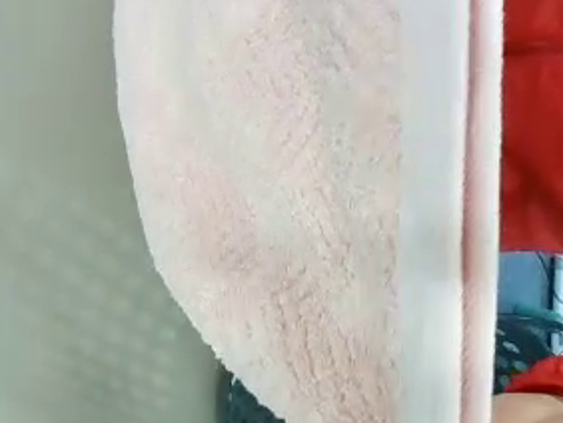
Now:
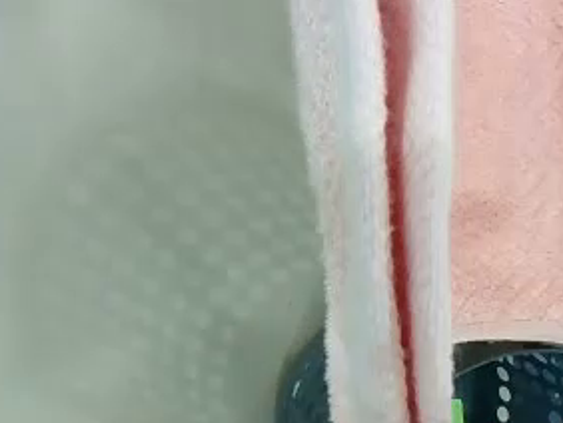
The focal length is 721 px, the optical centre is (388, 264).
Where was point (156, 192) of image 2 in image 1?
[94, 209]
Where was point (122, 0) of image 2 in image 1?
[59, 34]
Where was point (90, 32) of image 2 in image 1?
[31, 64]
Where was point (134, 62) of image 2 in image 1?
[71, 91]
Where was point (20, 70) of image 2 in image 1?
out of view
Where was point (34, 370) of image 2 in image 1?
out of view
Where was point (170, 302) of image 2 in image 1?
[111, 310]
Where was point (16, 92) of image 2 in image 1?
out of view
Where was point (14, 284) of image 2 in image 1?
out of view
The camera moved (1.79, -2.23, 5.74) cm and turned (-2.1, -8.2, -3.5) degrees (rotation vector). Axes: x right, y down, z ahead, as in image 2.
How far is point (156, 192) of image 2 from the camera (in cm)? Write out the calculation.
In image 1: (94, 209)
Lens distortion: too large to triangulate
Estimated depth ≈ 49.0 cm
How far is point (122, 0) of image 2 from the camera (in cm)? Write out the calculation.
In image 1: (59, 34)
Lens distortion: too large to triangulate
Estimated depth ≈ 44.7 cm
